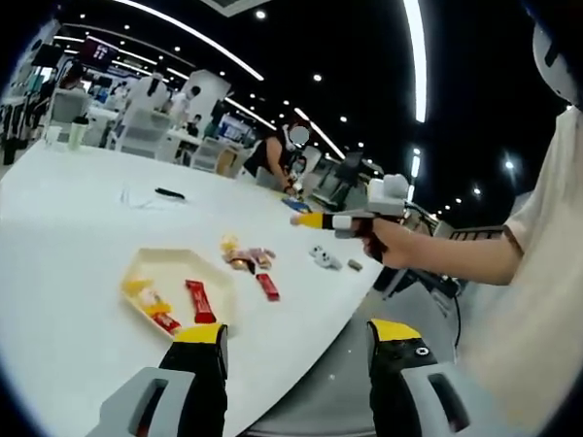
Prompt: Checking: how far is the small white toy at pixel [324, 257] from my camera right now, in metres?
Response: 0.787 m

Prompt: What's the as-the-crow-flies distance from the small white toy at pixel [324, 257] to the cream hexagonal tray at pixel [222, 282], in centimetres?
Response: 48.7 cm

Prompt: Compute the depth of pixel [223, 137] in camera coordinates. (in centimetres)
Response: 490.2 cm

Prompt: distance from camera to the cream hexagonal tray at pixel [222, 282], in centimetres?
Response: 38.0 cm

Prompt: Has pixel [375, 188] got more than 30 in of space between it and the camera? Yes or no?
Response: no

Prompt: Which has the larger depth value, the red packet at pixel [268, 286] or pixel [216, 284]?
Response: the red packet at pixel [268, 286]

